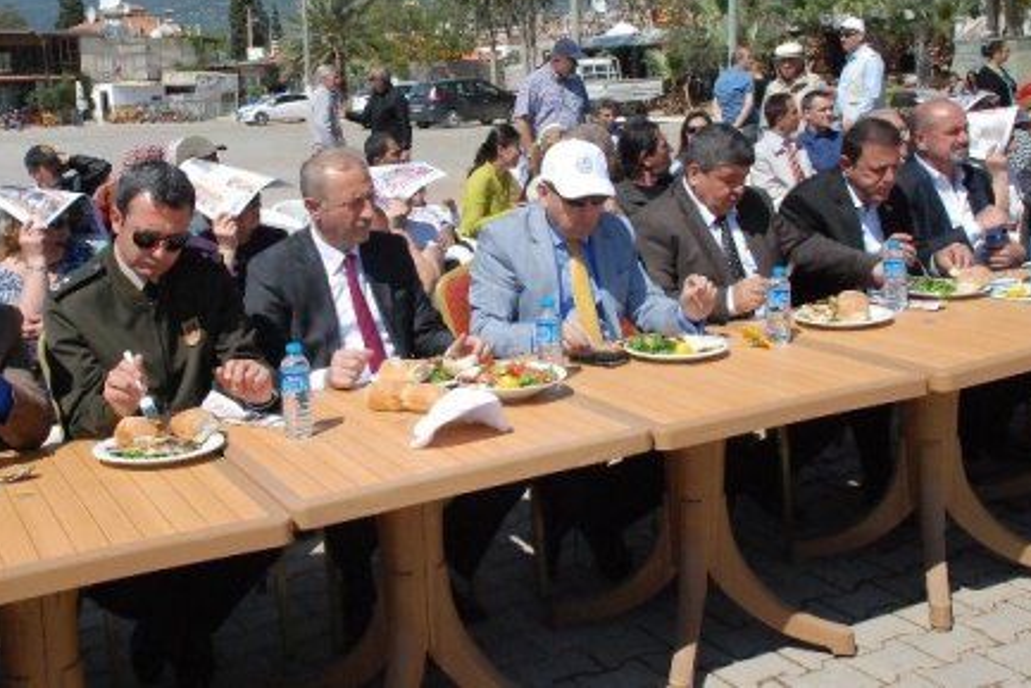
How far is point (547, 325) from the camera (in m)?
3.672
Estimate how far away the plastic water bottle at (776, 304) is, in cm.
390.0
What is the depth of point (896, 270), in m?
4.281
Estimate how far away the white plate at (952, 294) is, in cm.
440.6
